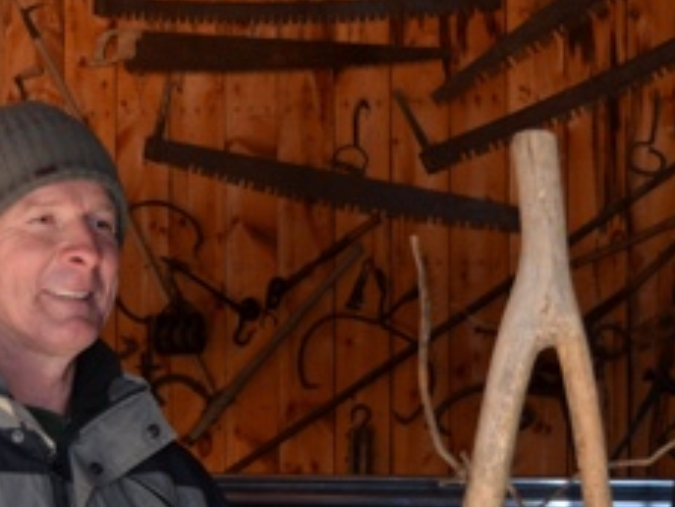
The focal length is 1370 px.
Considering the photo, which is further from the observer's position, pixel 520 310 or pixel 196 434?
pixel 196 434

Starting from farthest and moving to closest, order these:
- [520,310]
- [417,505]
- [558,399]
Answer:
[558,399]
[417,505]
[520,310]

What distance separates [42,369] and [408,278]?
117 inches

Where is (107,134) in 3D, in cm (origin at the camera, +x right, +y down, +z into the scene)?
(-83, -43, 490)

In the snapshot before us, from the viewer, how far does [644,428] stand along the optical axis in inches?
178

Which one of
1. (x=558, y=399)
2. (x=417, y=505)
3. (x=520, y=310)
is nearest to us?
(x=520, y=310)

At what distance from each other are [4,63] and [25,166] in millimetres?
3498

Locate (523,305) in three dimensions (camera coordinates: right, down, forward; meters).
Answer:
(0.20, 0.06, 1.50)

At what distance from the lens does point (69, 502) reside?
156 centimetres

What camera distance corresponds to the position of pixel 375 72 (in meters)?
4.75

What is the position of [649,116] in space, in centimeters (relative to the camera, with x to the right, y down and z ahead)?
(100, -43, 458)

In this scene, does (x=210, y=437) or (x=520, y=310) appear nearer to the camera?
(x=520, y=310)

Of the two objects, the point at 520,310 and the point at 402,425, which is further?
the point at 402,425

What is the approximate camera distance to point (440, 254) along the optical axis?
4.65 m

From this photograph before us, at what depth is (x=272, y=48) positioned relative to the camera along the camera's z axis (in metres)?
4.78

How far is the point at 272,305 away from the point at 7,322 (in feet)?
9.93

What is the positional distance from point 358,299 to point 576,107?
3.09 feet

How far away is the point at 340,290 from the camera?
471 cm

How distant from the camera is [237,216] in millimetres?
4791

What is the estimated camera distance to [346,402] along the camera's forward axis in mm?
4660

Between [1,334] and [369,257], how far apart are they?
303 centimetres

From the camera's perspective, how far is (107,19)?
4.92m

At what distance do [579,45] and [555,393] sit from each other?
1.14 m
